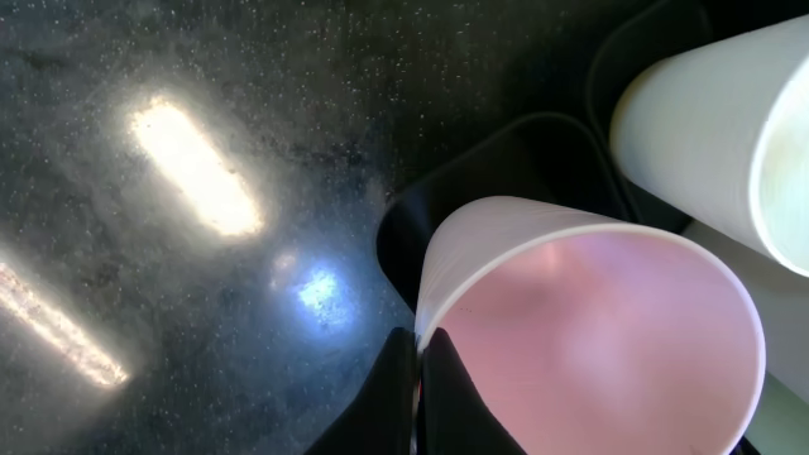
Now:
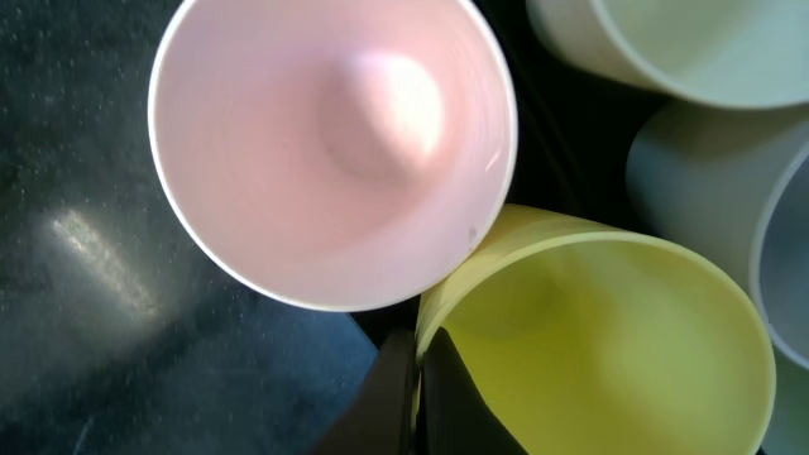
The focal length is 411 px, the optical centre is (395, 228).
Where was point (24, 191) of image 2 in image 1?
[124, 289]
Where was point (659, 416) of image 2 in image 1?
out of view
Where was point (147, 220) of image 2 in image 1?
[252, 313]
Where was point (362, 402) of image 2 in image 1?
on the gripper
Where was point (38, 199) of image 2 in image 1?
[138, 296]
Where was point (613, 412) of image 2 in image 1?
out of view
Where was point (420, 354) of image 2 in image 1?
on the gripper
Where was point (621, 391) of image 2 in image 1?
out of view
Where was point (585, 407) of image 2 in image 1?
out of view
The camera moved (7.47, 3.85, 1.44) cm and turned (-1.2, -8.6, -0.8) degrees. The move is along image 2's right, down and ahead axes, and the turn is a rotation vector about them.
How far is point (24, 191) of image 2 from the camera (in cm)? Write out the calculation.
In image 1: (124, 289)
Lens distortion: small
Without the rotation = (124, 289) rotated by (1.2, 8.6, 0.8) degrees = (205, 273)
Parallax in x = 205 - 24 = 181 px
Pixels from centre = 205 - 395 = -190 px
Depth = (focal length * move right - pixels from centre * move ahead) / parallax = (411 * 7.47 - (-190) * 1.44) / 181 = (3070.17 - (-273.6)) / 181 = 3343.77 / 181 = 18.5 cm
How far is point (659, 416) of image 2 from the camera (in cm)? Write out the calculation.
In image 1: out of view, so can't triangulate
Depth ≈ 11.0 cm
